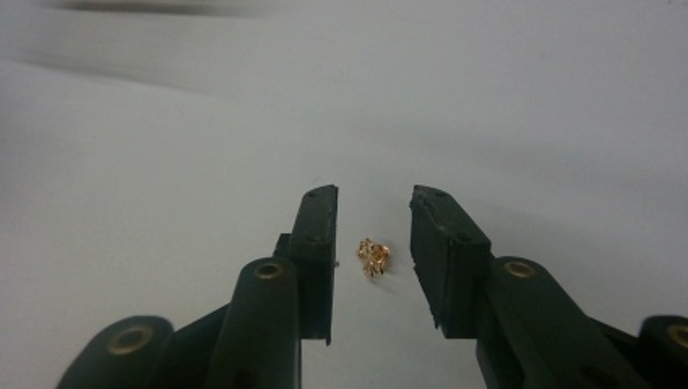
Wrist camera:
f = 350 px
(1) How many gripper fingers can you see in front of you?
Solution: Two fingers.
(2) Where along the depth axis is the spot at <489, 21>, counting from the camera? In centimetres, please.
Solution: roughly 19.6 centimetres
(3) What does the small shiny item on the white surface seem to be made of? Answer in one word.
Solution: Metal
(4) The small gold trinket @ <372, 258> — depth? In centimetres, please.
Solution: roughly 16.2 centimetres
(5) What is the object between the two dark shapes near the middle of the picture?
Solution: It is a small, shiny gold-coloured trinket.
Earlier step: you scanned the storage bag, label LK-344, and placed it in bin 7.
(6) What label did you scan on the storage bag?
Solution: The label on the storage bag was LK-344.
